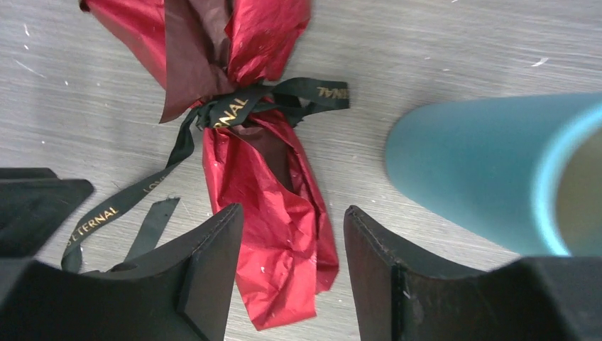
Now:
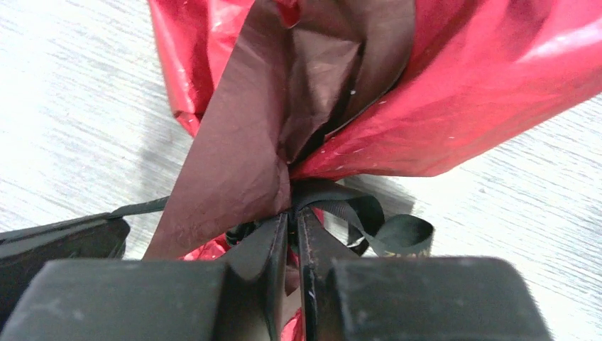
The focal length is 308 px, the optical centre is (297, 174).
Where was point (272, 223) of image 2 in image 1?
on the gripper
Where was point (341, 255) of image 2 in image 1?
on the gripper
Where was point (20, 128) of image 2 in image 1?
out of view
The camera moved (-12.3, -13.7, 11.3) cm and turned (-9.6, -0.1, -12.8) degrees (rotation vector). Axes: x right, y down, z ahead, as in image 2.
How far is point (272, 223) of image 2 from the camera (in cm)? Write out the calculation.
In image 1: it moves with the camera, so can't triangulate
Depth ≈ 11.6 cm
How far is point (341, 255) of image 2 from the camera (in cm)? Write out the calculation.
In image 1: it moves with the camera, so can't triangulate
Depth ≈ 8.5 cm
